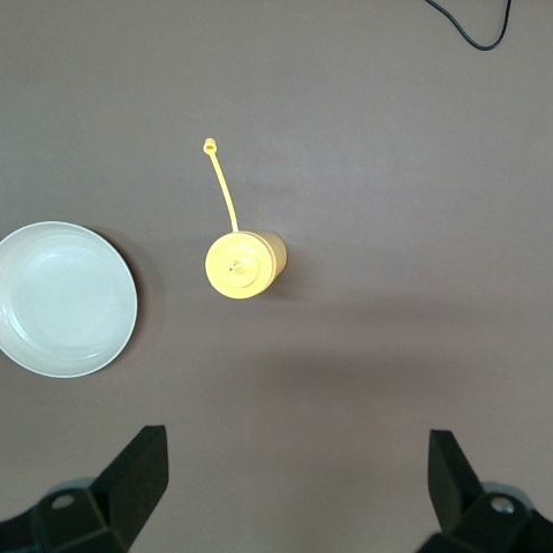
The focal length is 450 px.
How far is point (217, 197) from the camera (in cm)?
56.3
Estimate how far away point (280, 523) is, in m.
0.610
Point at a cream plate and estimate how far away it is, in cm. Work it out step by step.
Pixel: (58, 290)
Edge pixels: (58, 222), (58, 377)
Size in pixels = 377 − 222 = 155 px
Real size ≈ 19.7 cm
Distance from the camera = focal length × real size / size in pixels = 450 × 19.7 / 155 = 57.2 cm
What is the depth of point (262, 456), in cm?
60.0
